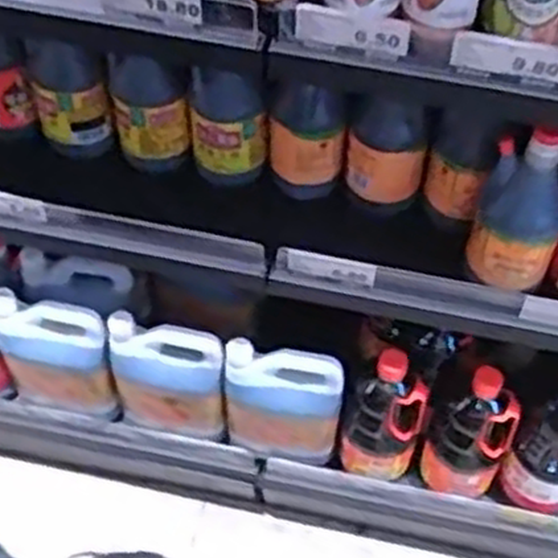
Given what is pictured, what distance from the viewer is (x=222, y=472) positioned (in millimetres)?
1237

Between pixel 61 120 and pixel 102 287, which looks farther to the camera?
pixel 102 287

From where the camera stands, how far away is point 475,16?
669mm

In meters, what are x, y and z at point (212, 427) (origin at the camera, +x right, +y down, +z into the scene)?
(-0.087, 0.196, 1.175)

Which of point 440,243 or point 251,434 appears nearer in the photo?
point 440,243

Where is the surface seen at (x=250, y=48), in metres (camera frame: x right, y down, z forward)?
(-0.023, -0.186, 0.708)

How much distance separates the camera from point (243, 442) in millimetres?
1179

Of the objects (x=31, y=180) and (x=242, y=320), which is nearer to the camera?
(x=31, y=180)

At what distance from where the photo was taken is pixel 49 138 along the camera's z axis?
1039mm

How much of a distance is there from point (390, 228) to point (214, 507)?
57.8 cm

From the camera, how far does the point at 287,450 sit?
1.173 meters

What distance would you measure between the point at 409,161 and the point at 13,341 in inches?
21.74

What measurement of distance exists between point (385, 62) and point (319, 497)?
71.0 cm

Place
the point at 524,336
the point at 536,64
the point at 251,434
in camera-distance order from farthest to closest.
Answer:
the point at 251,434
the point at 524,336
the point at 536,64

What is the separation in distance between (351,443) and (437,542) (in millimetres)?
238

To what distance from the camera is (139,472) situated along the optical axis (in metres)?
1.303

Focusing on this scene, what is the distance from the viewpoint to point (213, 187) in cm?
101.2

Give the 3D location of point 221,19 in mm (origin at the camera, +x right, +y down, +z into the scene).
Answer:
(-46, -207, 702)

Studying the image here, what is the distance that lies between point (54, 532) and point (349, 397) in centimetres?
53.5

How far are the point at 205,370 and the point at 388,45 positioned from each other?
530 millimetres

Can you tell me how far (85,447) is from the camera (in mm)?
1275

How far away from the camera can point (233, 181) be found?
1.009 meters

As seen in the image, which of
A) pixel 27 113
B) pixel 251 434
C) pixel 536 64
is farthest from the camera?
pixel 251 434
